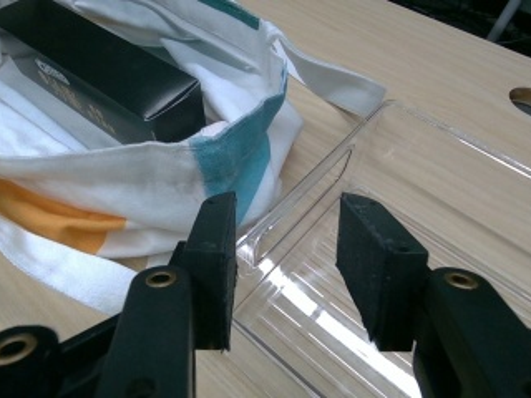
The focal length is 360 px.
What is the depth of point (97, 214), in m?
0.20
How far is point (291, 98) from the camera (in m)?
0.33
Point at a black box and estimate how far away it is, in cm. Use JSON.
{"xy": [126, 90], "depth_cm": 23.0}
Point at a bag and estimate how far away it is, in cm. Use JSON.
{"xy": [75, 203], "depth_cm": 19.6}
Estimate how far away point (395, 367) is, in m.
0.19
